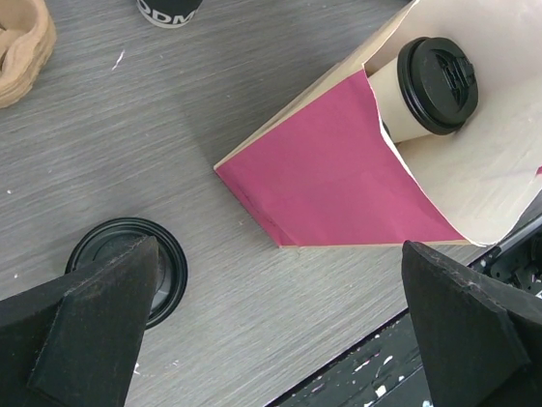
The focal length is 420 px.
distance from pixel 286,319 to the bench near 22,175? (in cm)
Approx. 28.5 centimetres.
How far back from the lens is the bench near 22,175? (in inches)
Approx. 14.8 inches.
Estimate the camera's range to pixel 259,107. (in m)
Approx. 0.460 metres.
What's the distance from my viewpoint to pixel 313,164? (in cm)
Approx. 26.2 centimetres.
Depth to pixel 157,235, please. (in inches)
Approx. 14.1 inches.
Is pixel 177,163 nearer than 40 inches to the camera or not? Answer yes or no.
Yes.
